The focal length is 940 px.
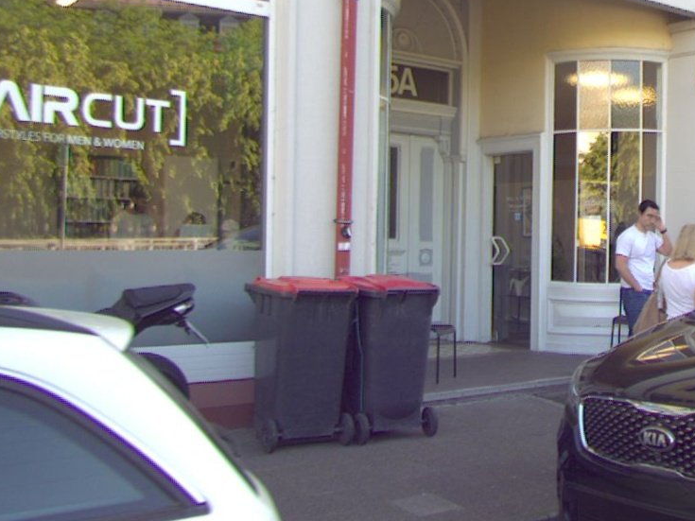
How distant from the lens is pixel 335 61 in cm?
706

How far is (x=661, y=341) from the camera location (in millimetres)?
4111

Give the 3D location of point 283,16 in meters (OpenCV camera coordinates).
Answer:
(-0.44, -1.69, 6.93)

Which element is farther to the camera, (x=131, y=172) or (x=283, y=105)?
(x=131, y=172)

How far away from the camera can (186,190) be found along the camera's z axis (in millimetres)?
11218

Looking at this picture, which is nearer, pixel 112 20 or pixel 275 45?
pixel 275 45

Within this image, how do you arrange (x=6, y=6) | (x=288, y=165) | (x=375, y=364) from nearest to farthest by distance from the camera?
1. (x=375, y=364)
2. (x=288, y=165)
3. (x=6, y=6)

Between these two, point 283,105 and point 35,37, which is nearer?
point 283,105

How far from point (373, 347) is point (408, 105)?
16.5 feet

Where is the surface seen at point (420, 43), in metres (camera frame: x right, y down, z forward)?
(0.85, -2.37, 10.71)

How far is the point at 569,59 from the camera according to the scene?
10644 millimetres

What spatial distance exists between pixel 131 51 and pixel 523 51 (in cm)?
456

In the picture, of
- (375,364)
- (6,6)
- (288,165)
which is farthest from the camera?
(6,6)

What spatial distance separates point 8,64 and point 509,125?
17.9 ft

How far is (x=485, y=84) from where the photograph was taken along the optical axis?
431 inches

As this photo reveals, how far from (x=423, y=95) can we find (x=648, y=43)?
3.37 metres

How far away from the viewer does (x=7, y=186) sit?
11.0 metres

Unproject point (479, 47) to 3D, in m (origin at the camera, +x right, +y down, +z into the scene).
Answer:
(1.57, -2.43, 11.01)

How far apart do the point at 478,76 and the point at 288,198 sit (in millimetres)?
4880

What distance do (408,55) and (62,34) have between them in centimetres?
384

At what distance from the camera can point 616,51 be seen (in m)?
9.59

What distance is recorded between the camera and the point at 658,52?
378 inches

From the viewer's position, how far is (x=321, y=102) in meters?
7.04
